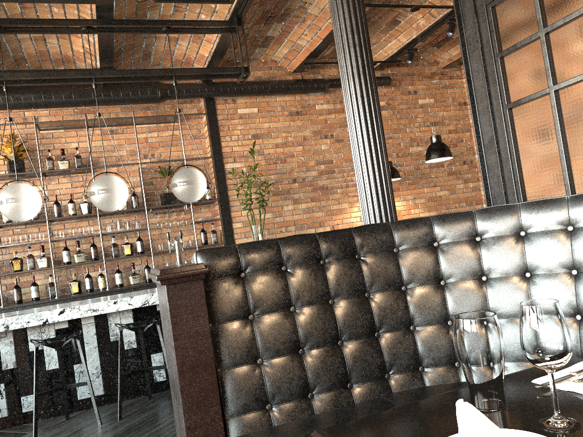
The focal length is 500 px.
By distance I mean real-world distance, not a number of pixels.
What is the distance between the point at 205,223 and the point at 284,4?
2995mm

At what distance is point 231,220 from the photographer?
6.60 meters

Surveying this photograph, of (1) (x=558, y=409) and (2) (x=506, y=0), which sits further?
(2) (x=506, y=0)

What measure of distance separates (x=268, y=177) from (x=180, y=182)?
1.92 meters

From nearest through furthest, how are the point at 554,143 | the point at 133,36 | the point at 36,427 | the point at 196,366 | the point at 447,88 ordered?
the point at 196,366, the point at 554,143, the point at 36,427, the point at 133,36, the point at 447,88

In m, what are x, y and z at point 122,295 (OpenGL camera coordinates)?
(-1.57, -0.71, -4.69)

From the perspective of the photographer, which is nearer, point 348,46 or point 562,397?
point 562,397

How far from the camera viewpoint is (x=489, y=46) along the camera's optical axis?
2.96 meters

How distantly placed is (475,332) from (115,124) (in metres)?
6.32

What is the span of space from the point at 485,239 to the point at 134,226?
5140 millimetres

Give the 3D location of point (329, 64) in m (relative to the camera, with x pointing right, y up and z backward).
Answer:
(0.51, 2.08, -6.79)

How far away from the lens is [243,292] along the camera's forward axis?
2037 mm

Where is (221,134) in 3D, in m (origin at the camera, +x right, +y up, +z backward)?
(-0.92, 1.12, -6.66)

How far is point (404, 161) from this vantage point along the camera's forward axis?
299 inches

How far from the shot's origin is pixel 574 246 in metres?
1.98

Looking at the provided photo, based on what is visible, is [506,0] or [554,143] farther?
[506,0]

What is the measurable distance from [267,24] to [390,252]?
4363mm

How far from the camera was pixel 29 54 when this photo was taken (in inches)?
225

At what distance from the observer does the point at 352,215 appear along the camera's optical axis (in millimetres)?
7197

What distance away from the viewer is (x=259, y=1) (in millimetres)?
5051

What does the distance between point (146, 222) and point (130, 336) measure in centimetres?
245

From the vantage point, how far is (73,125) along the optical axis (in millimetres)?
6328

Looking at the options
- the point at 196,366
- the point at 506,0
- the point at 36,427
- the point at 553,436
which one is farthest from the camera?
the point at 36,427
